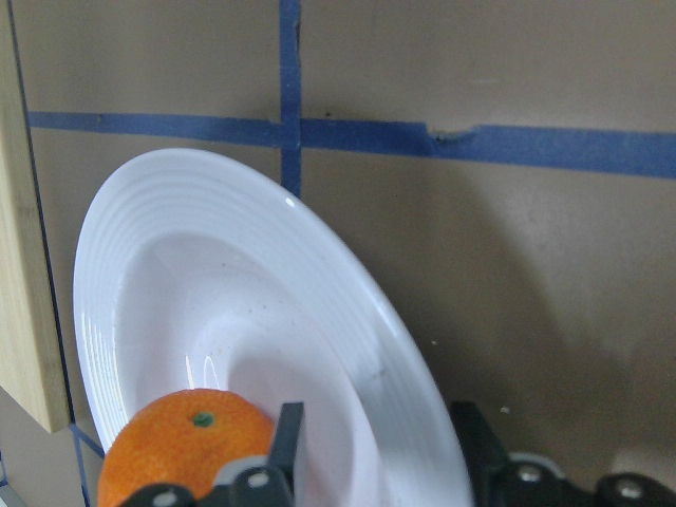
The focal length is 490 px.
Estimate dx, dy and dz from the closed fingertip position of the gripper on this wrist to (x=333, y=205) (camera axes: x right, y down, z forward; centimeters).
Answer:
(-1.5, -7.5, 0.6)

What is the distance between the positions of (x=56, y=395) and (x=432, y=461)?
351 mm

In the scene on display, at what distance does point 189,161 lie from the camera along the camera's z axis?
0.156 meters

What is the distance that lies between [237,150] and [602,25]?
0.130m

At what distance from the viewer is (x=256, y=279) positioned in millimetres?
180

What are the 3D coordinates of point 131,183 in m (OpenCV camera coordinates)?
(-0.079, -0.025, 0.181)

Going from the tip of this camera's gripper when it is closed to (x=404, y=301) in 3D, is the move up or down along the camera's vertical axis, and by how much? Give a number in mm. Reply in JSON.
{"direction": "up", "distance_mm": 44}

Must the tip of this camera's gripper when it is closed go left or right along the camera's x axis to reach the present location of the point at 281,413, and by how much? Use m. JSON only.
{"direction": "left", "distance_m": 0.029}

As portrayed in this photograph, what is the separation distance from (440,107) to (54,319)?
13.18 inches

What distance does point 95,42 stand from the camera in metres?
0.240

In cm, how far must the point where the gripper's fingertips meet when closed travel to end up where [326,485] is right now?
4.6

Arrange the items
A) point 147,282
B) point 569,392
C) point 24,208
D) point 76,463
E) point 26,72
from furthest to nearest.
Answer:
point 76,463 > point 24,208 > point 26,72 > point 147,282 > point 569,392

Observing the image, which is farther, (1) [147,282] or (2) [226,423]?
(1) [147,282]

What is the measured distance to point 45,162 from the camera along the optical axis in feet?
1.008

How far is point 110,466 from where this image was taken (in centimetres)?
17.0

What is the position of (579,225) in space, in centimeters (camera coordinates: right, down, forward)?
(5.7, -0.6, 11.9)

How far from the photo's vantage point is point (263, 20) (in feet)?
0.552

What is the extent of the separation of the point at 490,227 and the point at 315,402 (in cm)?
9.4

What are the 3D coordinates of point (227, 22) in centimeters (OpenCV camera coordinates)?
(-4.3, -8.4, 17.9)

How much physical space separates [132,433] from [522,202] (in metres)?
0.153

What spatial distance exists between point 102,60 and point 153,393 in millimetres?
164

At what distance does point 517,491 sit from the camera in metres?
0.103

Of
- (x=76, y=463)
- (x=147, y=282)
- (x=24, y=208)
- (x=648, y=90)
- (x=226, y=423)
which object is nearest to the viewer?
(x=648, y=90)

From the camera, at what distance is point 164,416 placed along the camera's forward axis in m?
0.180

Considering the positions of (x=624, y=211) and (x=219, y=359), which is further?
(x=219, y=359)

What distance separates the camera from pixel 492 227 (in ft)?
0.435

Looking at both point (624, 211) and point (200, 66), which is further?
point (200, 66)
